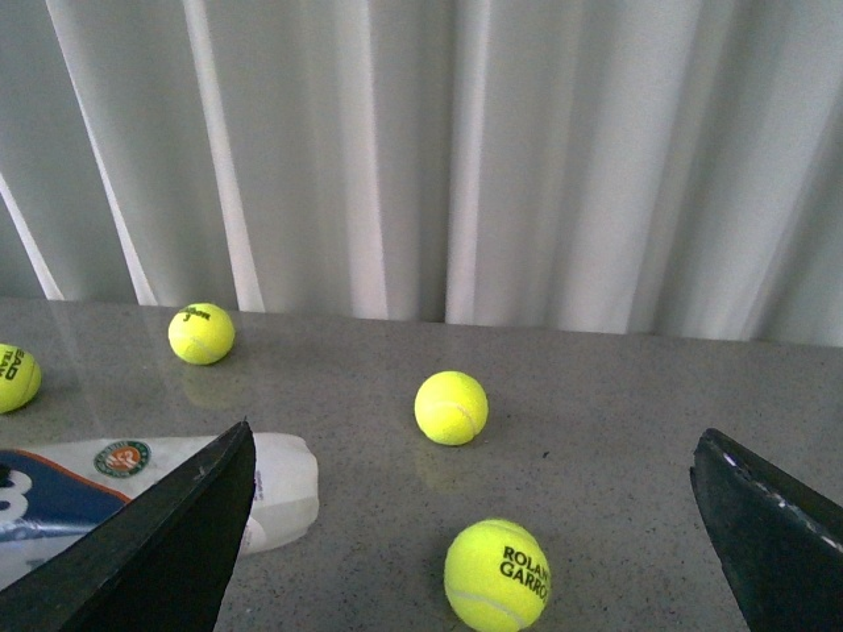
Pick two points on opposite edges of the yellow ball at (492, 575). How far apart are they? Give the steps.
Actual span ≈ 6.3 cm
Opposite edges: (444, 575), (549, 575)
Span in the image = 549 - 444 = 105 px
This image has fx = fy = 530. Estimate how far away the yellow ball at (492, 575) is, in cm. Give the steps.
Depth = focal length * actual span / span in the image = 530 * 6.3 / 105 = 31.8 cm
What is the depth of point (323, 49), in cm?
53.3
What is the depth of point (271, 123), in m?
0.578
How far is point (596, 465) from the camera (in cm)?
46.9
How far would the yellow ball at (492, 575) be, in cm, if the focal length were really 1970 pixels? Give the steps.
Depth = focal length * actual span / span in the image = 1970 * 6.3 / 105 = 118.2 cm
